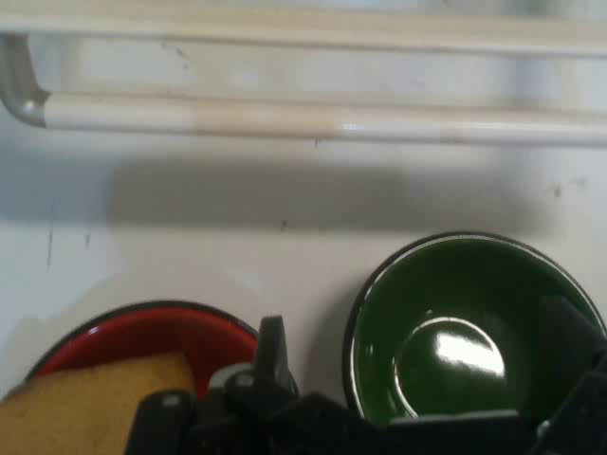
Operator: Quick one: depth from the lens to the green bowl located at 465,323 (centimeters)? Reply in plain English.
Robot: Along the camera's viewing axis, the green bowl located at 465,323 is 41.1 cm out.
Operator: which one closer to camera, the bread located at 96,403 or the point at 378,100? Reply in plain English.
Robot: Between the bread located at 96,403 and the point at 378,100, the one more in the foreground is the bread located at 96,403.
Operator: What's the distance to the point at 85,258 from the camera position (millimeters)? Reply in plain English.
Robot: The point at 85,258 sits 410 mm from the camera.
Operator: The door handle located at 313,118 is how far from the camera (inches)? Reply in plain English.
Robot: The door handle located at 313,118 is at a depth of 11.1 in.
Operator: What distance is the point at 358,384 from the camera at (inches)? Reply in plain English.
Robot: The z-distance from the camera to the point at 358,384 is 13.2 in.
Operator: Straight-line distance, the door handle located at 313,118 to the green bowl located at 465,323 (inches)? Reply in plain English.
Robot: The straight-line distance between the door handle located at 313,118 and the green bowl located at 465,323 is 8.2 in.
